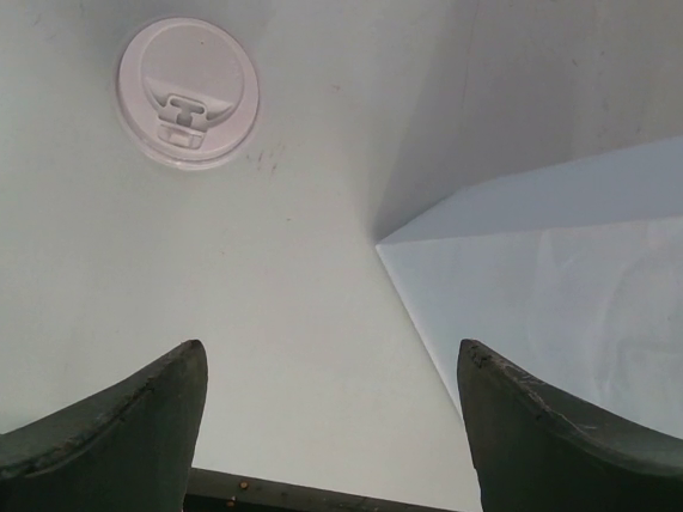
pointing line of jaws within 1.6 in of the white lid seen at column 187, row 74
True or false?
false
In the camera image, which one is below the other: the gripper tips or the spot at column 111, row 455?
The spot at column 111, row 455 appears below the gripper tips in the camera image.
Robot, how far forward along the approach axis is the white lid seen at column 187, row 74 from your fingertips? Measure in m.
The white lid seen at column 187, row 74: 0.204 m.
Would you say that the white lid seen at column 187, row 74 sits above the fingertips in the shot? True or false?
True.
